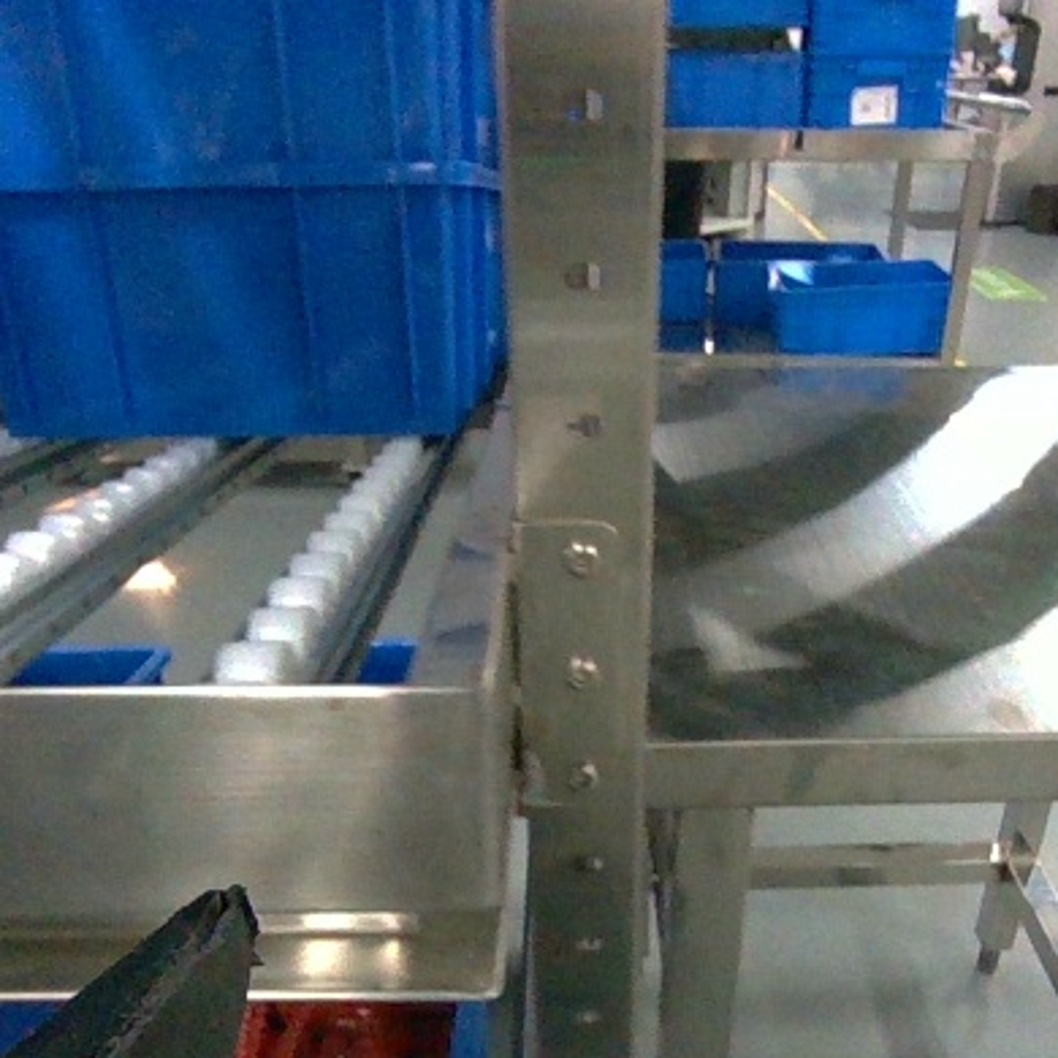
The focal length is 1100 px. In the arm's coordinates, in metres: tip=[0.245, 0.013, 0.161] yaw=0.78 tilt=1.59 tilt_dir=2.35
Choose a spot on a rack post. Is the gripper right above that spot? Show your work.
Rack post: at (590, 682)
Spot straight below the gripper: below the picture
Offset right in the picture ~ -0.011 m
Offset up in the picture ~ 0.288 m
Picture right, in the arm's axes = (cos(yaw), sin(yaw)) = (cos(0.78), sin(0.78)) = (0.711, 0.703)
Picture up, in the arm's axes = (-sin(yaw), cos(yaw)) = (-0.703, 0.711)
Move = offset right * picture right + offset up * picture up = -0.011 * (0.711, 0.703) + 0.288 * (-0.703, 0.711) = (-0.210, 0.197) m
Target = tip + move = (0.245, 0.013) + (-0.210, 0.197) = (0.035, 0.210) m
Length of the move = sqrt((-0.210)**2 + 0.197**2) = 0.288 m
Lined up (within 0.02 m)? 0.288 >= 0.02, so no
